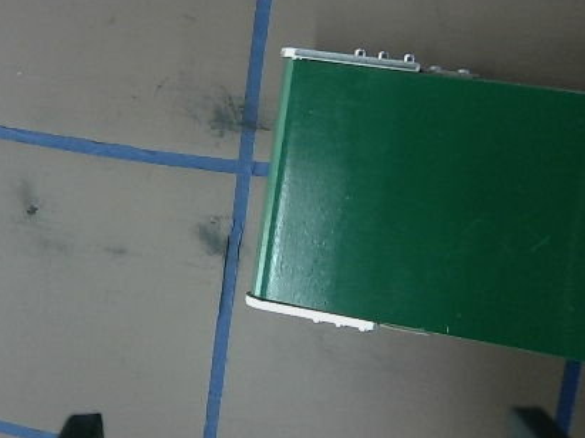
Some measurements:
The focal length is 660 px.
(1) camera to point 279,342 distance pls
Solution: about 0.489 meters
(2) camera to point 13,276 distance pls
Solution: about 0.514 meters
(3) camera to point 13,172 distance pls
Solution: about 0.503 meters
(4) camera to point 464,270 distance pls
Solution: about 0.393 meters
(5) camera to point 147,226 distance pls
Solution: about 0.492 meters
